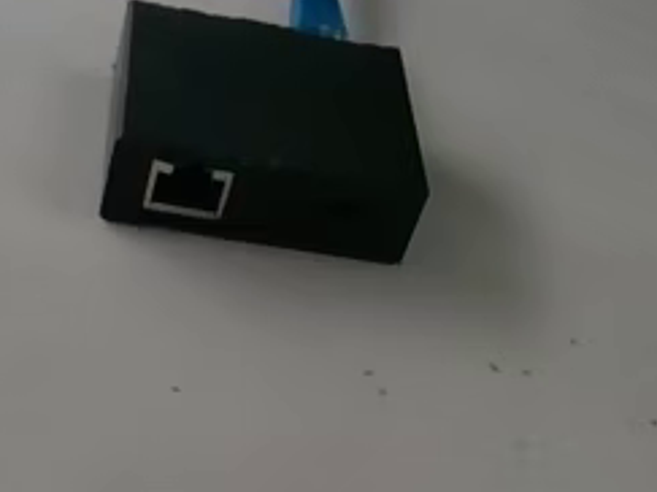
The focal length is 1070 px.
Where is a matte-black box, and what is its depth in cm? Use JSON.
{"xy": [258, 133], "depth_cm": 19.4}
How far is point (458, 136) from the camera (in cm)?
23.7
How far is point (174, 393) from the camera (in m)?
0.178
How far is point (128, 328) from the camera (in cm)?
18.5
